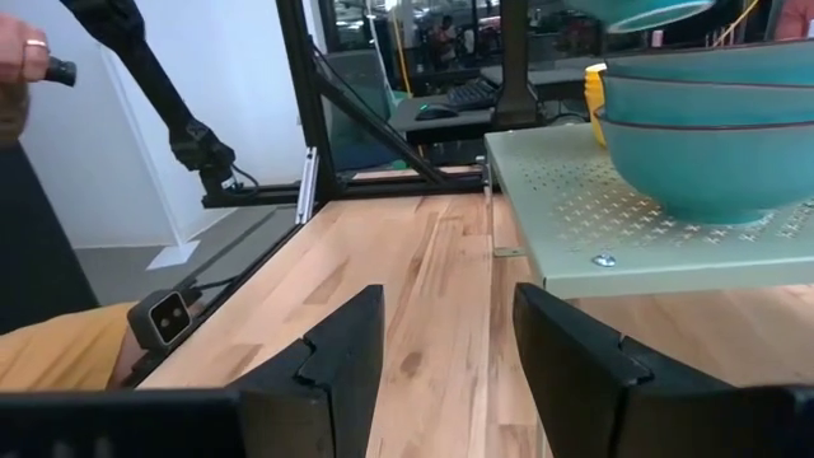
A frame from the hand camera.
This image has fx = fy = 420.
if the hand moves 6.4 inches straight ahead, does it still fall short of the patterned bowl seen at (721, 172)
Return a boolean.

False

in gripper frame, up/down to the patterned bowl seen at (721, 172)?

Up: 0.7 inches.

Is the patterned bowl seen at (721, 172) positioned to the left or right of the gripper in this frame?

Right.

